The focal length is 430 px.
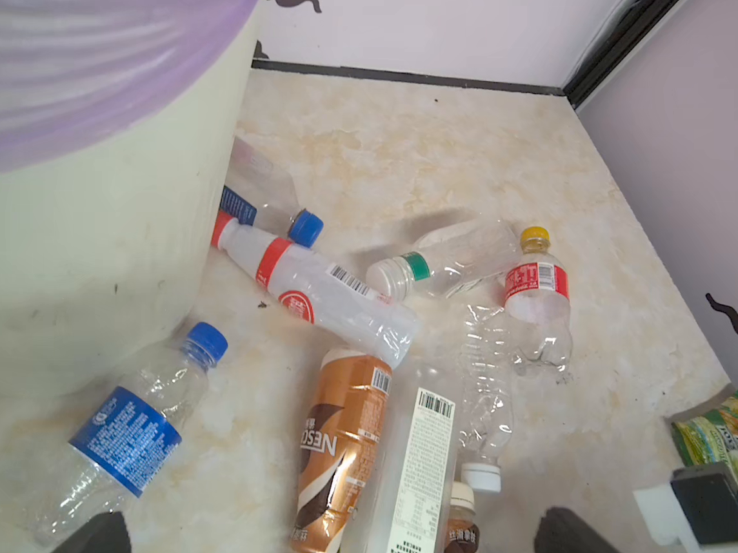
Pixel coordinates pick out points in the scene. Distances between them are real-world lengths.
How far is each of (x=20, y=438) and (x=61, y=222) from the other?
229mm

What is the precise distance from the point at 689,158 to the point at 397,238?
0.483m

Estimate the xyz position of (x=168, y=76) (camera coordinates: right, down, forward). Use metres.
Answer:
(-0.059, -0.054, 0.123)

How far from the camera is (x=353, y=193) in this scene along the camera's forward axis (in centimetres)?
48.9

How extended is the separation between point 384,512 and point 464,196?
37.1 centimetres

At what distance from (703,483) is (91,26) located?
0.321 meters

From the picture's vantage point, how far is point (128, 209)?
0.512 feet

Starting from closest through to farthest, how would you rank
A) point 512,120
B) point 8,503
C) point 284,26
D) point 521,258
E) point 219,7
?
point 219,7
point 8,503
point 521,258
point 284,26
point 512,120

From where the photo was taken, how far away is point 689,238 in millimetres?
681

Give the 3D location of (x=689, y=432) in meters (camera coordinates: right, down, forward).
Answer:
(0.336, 0.157, 0.488)

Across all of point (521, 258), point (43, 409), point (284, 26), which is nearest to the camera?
point (43, 409)

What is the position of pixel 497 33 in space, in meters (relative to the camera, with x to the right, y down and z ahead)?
(0.185, -0.335, 0.671)

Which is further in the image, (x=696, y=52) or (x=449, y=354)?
(x=696, y=52)

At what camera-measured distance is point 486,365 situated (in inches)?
17.73

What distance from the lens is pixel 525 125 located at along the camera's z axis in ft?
2.213

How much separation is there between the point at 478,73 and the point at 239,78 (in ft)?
2.080

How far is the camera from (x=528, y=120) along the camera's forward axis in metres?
0.685

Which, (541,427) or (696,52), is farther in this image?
(696,52)

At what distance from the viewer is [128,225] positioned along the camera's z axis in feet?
0.538

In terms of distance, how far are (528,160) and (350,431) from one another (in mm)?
480

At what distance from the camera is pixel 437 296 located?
45.2 cm

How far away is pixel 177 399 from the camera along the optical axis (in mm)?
276

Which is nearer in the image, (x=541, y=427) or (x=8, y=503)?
(x=8, y=503)
